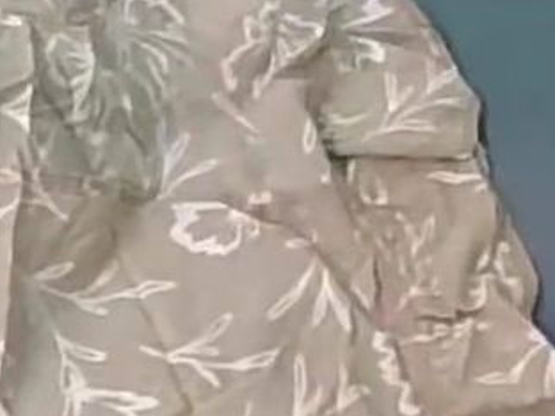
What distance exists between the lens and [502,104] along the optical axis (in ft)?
2.426

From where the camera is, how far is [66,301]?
0.521 metres

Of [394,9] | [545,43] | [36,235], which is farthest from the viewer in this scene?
[545,43]

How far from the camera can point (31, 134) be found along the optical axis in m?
0.513

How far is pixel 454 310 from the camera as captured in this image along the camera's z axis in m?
0.534

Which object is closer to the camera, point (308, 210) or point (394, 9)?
point (308, 210)

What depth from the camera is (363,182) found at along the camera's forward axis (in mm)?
571

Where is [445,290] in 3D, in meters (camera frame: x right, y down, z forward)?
(0.076, 0.037, 0.537)

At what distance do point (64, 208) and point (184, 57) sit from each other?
124 millimetres

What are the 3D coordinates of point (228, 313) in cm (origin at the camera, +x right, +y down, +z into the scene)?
(-2.2, 4.8, 52.8)

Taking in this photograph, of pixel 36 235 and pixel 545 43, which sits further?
pixel 545 43

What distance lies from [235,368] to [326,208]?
9.1 centimetres

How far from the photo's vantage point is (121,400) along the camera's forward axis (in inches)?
19.82

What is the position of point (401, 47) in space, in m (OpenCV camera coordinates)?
(0.065, -0.085, 0.612)

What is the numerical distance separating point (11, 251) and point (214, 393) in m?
0.108

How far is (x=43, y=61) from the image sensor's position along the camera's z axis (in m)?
0.533

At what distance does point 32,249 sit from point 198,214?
0.086 m

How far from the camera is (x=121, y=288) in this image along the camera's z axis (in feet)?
1.743

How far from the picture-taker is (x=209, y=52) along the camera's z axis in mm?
599

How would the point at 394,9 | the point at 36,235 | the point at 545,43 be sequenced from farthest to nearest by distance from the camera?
the point at 545,43
the point at 394,9
the point at 36,235

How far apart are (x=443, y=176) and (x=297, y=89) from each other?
83mm

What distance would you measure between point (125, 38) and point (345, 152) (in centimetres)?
12.8
